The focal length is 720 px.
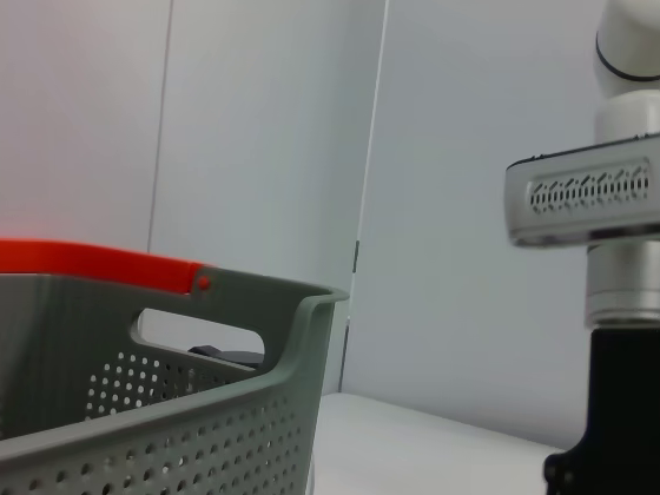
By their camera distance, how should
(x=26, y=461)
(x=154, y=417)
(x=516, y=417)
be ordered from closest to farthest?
(x=26, y=461) → (x=154, y=417) → (x=516, y=417)

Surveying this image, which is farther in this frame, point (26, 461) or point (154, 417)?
point (154, 417)

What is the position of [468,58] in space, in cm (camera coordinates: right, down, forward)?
(17.2, -23.6, 90.2)

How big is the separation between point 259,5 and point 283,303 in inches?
15.06

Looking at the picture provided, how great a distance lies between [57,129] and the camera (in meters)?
0.531

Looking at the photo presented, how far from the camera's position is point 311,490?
24.36 inches

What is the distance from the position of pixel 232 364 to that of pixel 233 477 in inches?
6.04

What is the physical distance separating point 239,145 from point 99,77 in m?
0.187

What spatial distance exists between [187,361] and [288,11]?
42.4cm

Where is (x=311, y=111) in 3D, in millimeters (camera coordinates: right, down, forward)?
(-21, -156, 827)

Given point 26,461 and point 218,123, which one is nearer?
point 26,461

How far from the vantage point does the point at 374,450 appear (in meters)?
0.746

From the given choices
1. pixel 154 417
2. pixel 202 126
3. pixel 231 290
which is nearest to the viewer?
pixel 154 417

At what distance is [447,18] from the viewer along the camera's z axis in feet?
2.995

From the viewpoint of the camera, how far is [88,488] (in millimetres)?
249

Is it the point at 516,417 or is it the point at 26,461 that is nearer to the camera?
the point at 26,461

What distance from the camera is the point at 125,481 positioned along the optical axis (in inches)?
10.55

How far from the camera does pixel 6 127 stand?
495mm

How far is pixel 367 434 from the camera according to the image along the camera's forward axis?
79.9 centimetres

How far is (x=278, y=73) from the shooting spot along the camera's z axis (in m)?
0.761

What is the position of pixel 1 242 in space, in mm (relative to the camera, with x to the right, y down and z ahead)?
(-223, -3, 493)

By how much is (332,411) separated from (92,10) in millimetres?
535

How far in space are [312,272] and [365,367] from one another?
0.563 ft
